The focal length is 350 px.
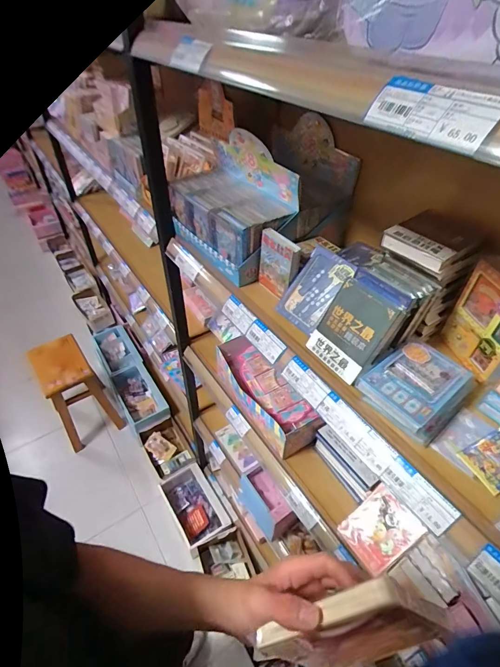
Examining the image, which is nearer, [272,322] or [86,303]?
[272,322]

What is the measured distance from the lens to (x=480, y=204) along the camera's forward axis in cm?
53.9

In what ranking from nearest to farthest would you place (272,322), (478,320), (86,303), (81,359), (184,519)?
(478,320)
(272,322)
(184,519)
(81,359)
(86,303)

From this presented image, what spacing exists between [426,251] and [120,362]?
1.725 meters

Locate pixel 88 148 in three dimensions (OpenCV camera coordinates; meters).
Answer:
(-0.523, -0.598, 1.137)

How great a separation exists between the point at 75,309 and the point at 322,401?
224.5 cm

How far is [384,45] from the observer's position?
0.291 m

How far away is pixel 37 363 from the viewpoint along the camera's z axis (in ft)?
5.115

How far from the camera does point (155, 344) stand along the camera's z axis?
1.526 m

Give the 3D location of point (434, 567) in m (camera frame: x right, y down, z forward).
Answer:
(0.286, 0.362, 0.546)

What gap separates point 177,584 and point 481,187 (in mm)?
659

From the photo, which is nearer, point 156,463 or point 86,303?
point 156,463

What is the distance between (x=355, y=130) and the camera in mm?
602

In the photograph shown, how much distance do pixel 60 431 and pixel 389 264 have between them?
71.71 inches

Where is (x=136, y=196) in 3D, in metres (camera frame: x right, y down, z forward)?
(-0.302, -0.364, 0.936)

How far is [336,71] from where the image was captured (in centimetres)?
38.2

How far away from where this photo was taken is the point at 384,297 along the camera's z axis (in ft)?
1.510

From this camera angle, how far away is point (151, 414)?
1653mm

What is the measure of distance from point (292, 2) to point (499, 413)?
55.0 centimetres

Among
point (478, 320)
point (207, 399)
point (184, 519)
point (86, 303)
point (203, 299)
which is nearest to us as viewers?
point (478, 320)

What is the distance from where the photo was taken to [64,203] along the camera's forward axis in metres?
2.499

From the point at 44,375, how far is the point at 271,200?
1.367 metres
